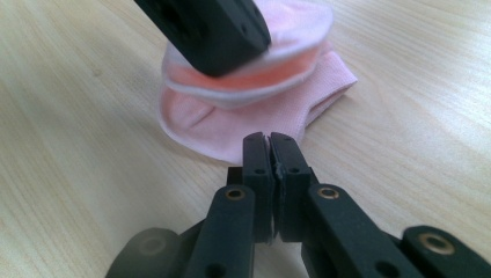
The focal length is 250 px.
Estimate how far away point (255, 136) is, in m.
0.09
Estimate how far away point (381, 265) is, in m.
0.05
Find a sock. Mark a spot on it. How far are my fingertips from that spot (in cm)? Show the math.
Where the fingertips would meet: at (264, 158), depth ≈ 11.2 cm
Sock: at (232, 126), depth ≈ 11.3 cm
Ahead = object depth − fingertip depth = 11.3 − 11.2 = 0.1 cm
Right of the fingertips ≈ -1.5 cm
Down from the fingertips ≈ -1.4 cm
Straight-line distance = √(ahead² + right² + down²) = √(0.1² + (-1.5)² + (-1.4)²) = 2.1 cm
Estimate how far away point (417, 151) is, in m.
0.12
